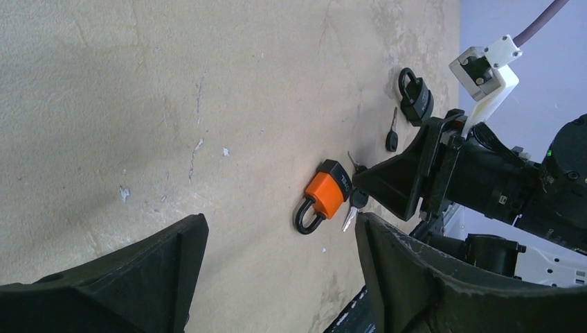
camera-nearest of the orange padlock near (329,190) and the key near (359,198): The orange padlock
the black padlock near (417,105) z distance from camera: 41.8cm
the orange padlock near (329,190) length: 7.3cm
